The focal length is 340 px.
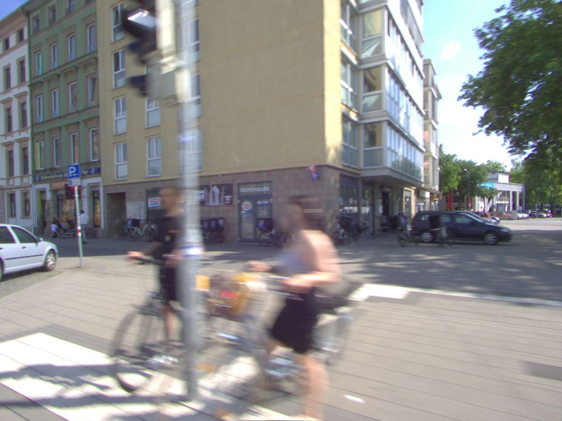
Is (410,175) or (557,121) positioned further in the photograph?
(410,175)

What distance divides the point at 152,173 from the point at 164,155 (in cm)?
148

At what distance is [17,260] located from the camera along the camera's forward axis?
28.4 ft

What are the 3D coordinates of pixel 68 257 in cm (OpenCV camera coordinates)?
(-818, 174, 1305)

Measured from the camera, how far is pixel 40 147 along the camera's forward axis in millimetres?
26676

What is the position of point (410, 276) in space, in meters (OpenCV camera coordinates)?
(3.01, 1.47, 8.05)

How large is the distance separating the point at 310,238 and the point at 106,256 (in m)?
12.8

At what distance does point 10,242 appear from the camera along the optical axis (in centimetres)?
841

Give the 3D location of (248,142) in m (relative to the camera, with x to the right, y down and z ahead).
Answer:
(-1.53, -3.06, 16.07)

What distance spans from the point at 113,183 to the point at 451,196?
59284mm

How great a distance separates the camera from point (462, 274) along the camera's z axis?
8.13 meters

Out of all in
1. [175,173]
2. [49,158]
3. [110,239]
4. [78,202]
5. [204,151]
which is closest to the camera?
[204,151]

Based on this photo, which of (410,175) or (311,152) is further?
(410,175)

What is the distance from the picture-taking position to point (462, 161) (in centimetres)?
6282

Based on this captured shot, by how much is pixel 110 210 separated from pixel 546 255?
22323 millimetres

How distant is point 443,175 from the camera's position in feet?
166

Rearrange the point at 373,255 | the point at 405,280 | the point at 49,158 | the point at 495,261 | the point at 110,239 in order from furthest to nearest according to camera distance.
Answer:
the point at 49,158
the point at 110,239
the point at 373,255
the point at 495,261
the point at 405,280

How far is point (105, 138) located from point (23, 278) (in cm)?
1504

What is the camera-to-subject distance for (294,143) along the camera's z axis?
14.8m

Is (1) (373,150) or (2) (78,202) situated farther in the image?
(2) (78,202)

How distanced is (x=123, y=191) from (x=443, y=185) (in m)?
46.4

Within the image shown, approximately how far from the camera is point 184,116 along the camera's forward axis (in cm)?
274

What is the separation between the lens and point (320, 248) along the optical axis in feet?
7.34
